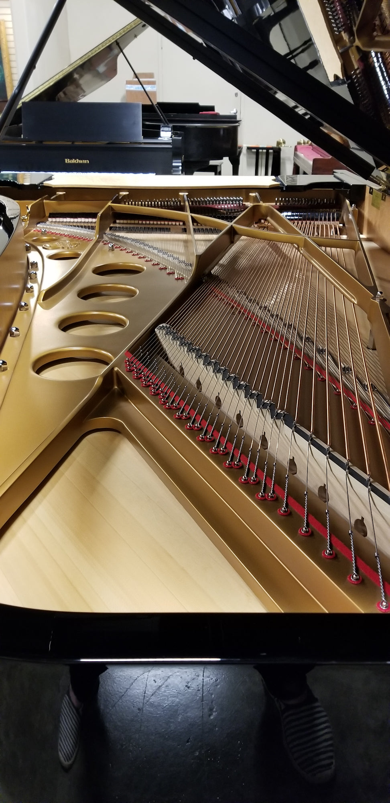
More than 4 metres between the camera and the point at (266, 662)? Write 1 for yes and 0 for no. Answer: 0
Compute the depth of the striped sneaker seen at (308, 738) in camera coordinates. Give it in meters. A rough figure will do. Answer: around 1.9 metres
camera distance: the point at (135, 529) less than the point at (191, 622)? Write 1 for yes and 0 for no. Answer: 0
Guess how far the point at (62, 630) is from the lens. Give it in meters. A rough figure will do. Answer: around 1.9 metres
